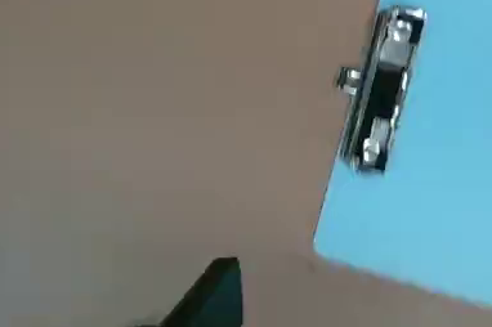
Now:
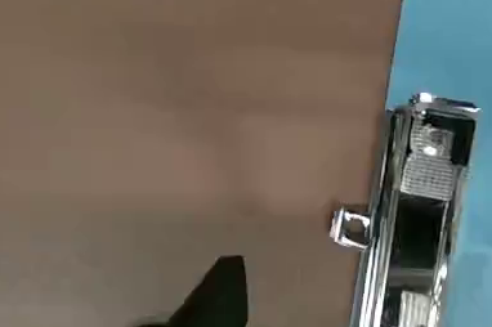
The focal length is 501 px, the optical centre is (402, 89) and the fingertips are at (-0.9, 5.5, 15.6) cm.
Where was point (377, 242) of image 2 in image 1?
[363, 86]
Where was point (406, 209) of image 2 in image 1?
[381, 71]
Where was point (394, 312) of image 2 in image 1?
[367, 130]
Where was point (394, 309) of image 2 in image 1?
[365, 132]
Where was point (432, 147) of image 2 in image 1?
[399, 34]
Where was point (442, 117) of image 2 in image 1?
[406, 16]
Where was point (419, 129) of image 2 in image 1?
[393, 22]
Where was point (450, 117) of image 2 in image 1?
[410, 17]
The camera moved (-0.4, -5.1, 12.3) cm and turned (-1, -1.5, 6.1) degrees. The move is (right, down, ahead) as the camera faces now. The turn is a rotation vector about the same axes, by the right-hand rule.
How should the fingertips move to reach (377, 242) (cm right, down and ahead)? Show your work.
Match in image 1: (363, 86)
Lens distortion: small
Without the rotation = (363, 86) rotated by (1, 1.5, -6.1) degrees = (376, 81)
Shift in y = 81 - 242 = -161 px
Pixels from centre = 81 - 89 = -8 px
Depth = (focal length · move down - pixels from centre · move ahead) / shift = (501 · (-5.1) - (-8) · 12.3) / (-161) = (-2555.1 - (-98.4)) / (-161) = -2456.7 / (-161) = 15.3 cm
Right of the camera = (x - centre x) · depth / focal length = (377 - 402) · 15.3 / 501 = -0.8 cm
Down from the camera = (y - centre y) · depth / focal length = (242 - 89) · 15.3 / 501 = 4.7 cm
From the fingertips = (right, down, depth) - fingertips = (-0.8, 4.7, 15.3) - (-0.9, 5.5, 15.6) = (0.1, -0.8, -0.3) cm
Between the fingers? yes
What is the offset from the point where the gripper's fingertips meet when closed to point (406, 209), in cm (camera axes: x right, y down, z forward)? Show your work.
Match in image 1: (381, 71)
Lens distortion: small
Without the rotation = (381, 71) rotated by (1, 1.5, -6.1) degrees = (392, 64)
Shift in y = 64 - 209 = -145 px
Pixels from centre = 64 - 89 = -25 px
Depth = (focal length · move down - pixels from centre · move ahead) / shift = (501 · (-5.1) - (-25) · 12.3) / (-145) = (-2555.1 - (-307.5)) / (-145) = -2247.6 / (-145) = 15.5 cm
Right of the camera = (x - centre x) · depth / focal length = (406 - 402) · 15.5 / 501 = 0.1 cm
Down from the camera = (y - centre y) · depth / focal length = (209 - 89) · 15.5 / 501 = 3.7 cm
From the fingertips = (right, down, depth) - fingertips = (0.1, 3.7, 15.5) - (-0.9, 5.5, 15.6) = (1.0, -1.8, -0.1) cm
Between the fingers? maybe
